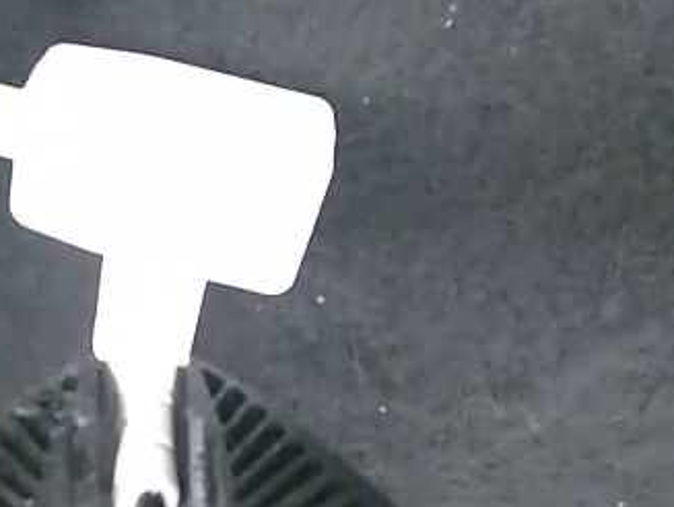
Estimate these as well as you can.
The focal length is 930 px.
estimated depth of the white socket block at (172,178): 14.1 centimetres
distance between the worktop at (582,93) and the white plug at (145,324): 8.1 centimetres
point (442,184) vs point (62,396) nearer camera: point (62,396)
point (481,167) depth value: 16.8 centimetres
point (495,433) behind the white plug at (145,324) (depth): 6.2 centimetres
direct distance point (42,505)–the white socket block at (172,178): 5.8 centimetres
point-to-point distance point (547,386)–point (495,433): 1.6 centimetres
